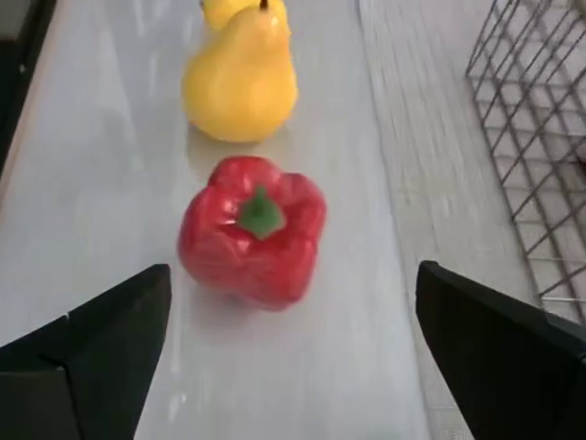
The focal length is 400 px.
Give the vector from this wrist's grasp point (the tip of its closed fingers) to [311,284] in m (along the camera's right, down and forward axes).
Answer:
(0.009, 0.021, 0.133)

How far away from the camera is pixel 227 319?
0.737ft

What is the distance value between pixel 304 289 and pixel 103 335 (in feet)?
0.406

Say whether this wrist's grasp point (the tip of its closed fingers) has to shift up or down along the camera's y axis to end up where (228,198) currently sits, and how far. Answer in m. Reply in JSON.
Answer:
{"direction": "up", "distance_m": 0.027}

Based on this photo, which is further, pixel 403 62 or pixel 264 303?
pixel 403 62

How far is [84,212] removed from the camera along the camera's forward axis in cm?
23.9

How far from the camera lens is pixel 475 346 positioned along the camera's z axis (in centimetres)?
8.4

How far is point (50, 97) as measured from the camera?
0.900 ft

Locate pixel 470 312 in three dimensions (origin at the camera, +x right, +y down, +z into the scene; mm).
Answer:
(37, 19, 85)

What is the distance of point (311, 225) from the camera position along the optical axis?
179 millimetres

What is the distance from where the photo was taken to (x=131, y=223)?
0.241 metres

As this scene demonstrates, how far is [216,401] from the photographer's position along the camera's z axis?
20.4cm

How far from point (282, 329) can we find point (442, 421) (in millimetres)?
98

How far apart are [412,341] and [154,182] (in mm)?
188

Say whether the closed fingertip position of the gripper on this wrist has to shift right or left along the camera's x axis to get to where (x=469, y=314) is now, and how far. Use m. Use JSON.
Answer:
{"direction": "right", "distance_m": 0.034}

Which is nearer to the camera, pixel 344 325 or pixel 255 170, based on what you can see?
pixel 255 170

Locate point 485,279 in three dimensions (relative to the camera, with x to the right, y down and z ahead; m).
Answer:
(0.123, 0.038, 0.264)

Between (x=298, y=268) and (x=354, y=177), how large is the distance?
0.129m

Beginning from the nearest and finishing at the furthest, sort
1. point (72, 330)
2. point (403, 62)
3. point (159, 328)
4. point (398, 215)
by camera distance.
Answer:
point (72, 330) → point (159, 328) → point (398, 215) → point (403, 62)

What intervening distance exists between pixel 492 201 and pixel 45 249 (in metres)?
0.300

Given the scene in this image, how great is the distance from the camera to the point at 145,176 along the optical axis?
0.846ft

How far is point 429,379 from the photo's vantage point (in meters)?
0.228

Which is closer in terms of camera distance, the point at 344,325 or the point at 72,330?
the point at 72,330

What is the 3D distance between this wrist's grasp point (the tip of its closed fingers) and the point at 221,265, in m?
0.073

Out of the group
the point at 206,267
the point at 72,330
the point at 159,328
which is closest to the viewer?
the point at 72,330

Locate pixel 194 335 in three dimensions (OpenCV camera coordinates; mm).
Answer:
(-55, 64, 217)

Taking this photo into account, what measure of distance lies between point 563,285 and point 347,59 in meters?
0.233
